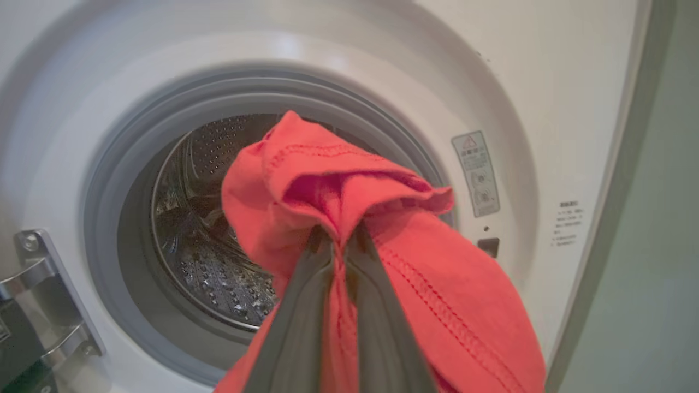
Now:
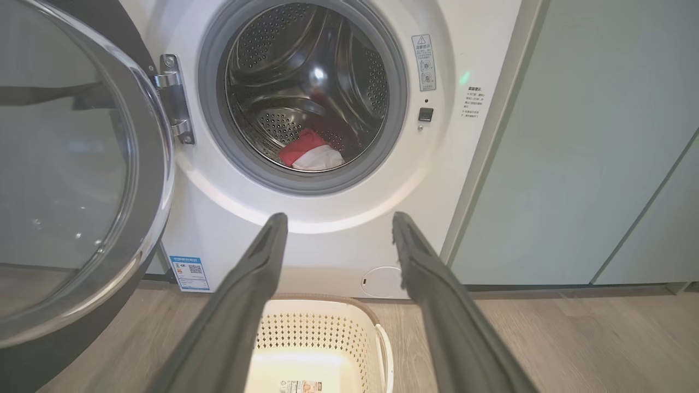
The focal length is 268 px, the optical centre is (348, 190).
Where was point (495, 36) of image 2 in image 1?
[595, 118]
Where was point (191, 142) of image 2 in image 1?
[96, 352]
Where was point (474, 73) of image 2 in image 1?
[565, 182]
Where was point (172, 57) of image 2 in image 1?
[33, 234]
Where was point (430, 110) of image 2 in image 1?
[494, 241]
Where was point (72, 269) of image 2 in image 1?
out of view
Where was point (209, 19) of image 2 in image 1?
[85, 164]
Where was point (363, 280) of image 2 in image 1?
out of view
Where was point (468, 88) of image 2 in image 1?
[560, 205]
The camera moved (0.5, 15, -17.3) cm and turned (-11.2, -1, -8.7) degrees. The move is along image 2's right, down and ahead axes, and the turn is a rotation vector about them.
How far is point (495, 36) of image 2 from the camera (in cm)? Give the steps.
Match in image 1: (595, 118)
Lens distortion: too large to triangulate
Depth ≈ 36.2 cm
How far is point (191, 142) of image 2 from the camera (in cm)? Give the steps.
Match in image 1: (96, 352)
Lens distortion: too large to triangulate
Depth ≈ 44.8 cm
